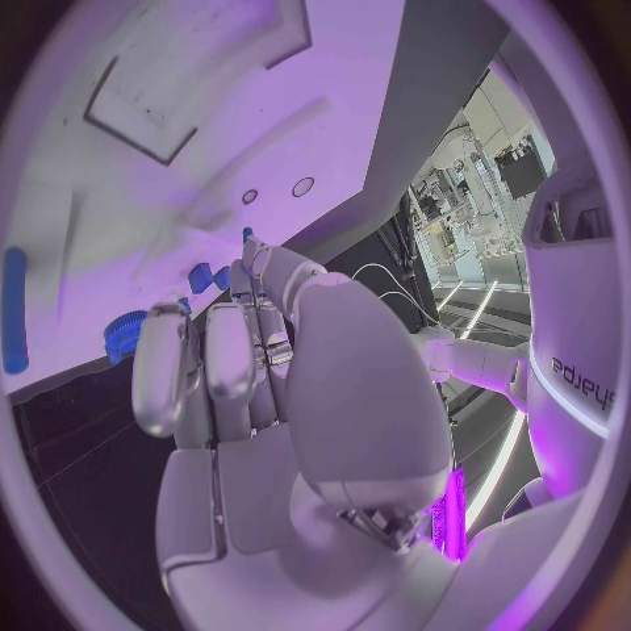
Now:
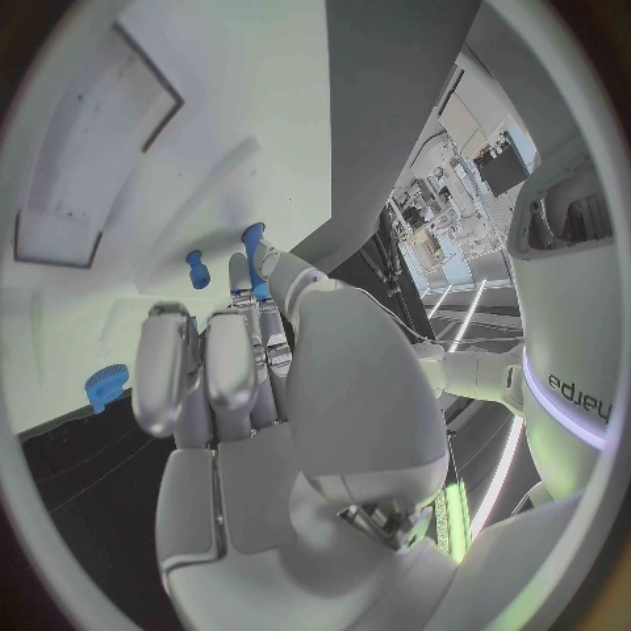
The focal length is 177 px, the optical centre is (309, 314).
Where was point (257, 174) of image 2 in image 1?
[320, 130]
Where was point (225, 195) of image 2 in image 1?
[292, 142]
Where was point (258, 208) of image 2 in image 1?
[313, 163]
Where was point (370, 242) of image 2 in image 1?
[387, 224]
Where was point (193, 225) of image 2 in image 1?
[258, 164]
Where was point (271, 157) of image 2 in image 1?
[334, 118]
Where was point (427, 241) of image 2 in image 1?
[442, 233]
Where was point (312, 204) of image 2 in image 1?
[352, 171]
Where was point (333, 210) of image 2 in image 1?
[365, 182]
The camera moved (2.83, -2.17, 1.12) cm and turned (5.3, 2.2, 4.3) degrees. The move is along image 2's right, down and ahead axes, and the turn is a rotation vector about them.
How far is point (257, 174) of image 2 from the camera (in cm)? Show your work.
Match in image 1: (320, 130)
Lens distortion: too large to triangulate
Depth ≈ 9.3 cm
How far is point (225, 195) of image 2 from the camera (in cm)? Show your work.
Match in image 1: (292, 142)
Lens distortion: too large to triangulate
Depth ≈ 8.8 cm
